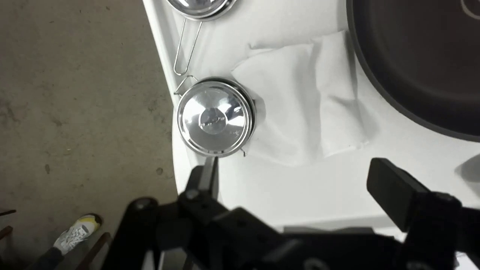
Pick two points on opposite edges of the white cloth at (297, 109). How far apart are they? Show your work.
Physical size ~ 16.5 cm
Endpoints: (286, 46), (308, 163)
Size in the image = sqrt((308 - 286)**2 + (163 - 46)**2) = 119 px
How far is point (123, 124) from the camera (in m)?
1.30
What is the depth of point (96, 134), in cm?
134.7
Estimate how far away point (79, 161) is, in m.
1.42
